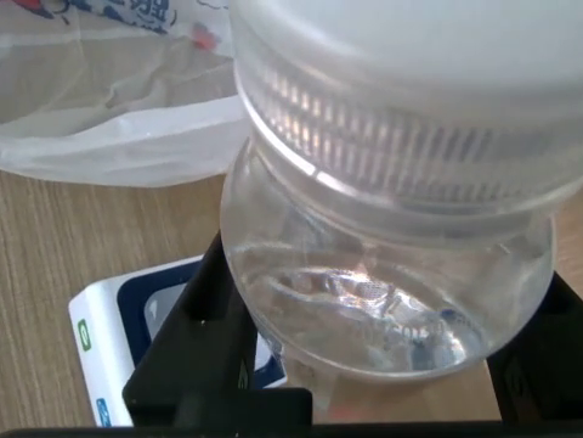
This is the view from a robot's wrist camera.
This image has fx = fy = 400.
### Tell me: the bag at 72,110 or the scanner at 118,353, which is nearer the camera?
It looks like the scanner is nearer.

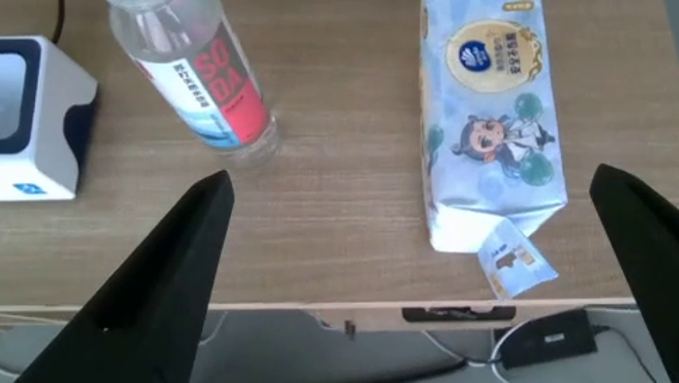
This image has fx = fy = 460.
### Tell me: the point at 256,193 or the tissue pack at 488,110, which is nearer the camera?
It looks like the tissue pack at 488,110 is nearer.

